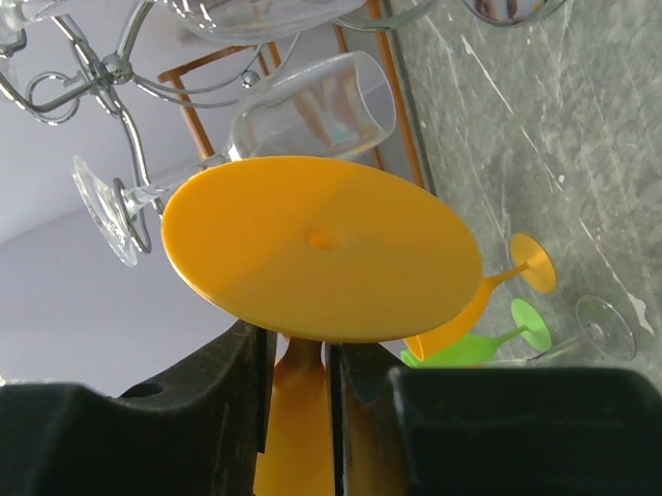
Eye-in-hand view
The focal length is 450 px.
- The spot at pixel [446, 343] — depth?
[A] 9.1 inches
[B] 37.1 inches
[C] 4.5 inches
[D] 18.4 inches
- D
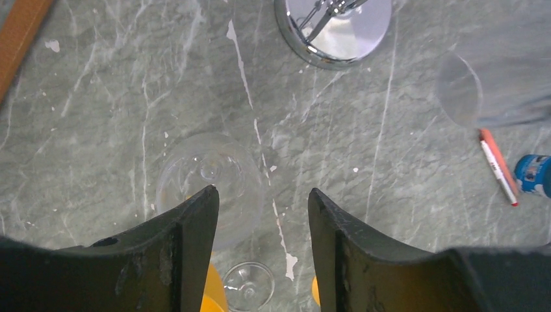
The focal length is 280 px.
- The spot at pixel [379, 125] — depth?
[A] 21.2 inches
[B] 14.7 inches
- B
